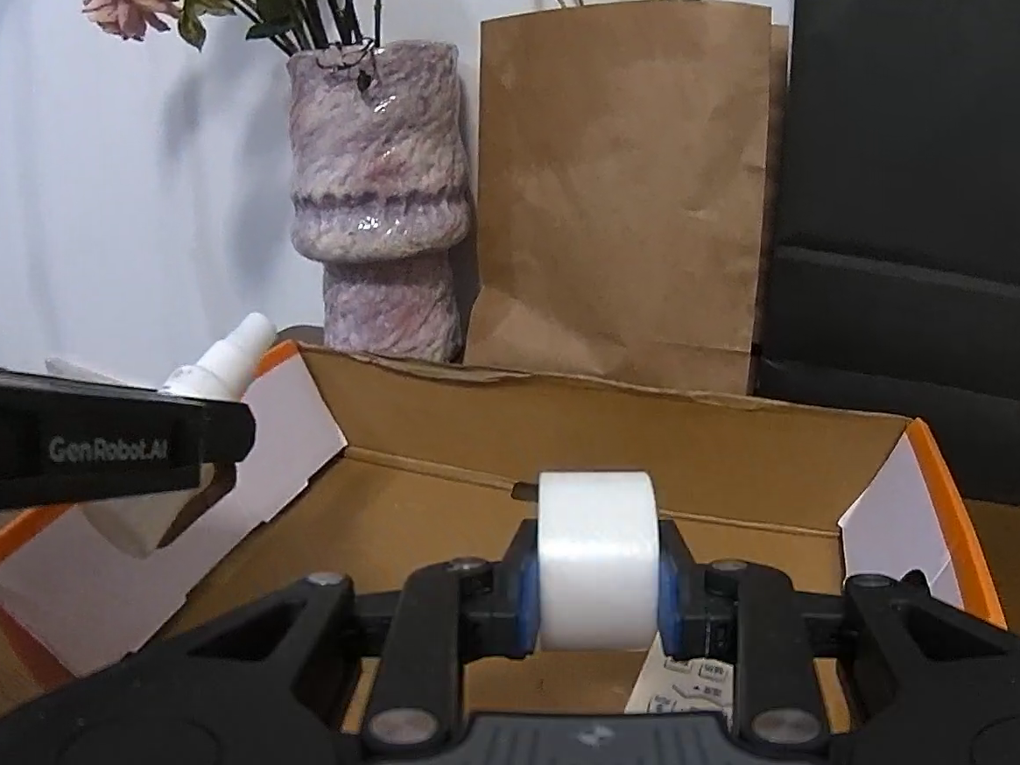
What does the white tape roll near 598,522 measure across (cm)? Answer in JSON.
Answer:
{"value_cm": 2.2}
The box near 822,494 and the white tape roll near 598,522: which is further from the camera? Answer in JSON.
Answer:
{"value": "box"}
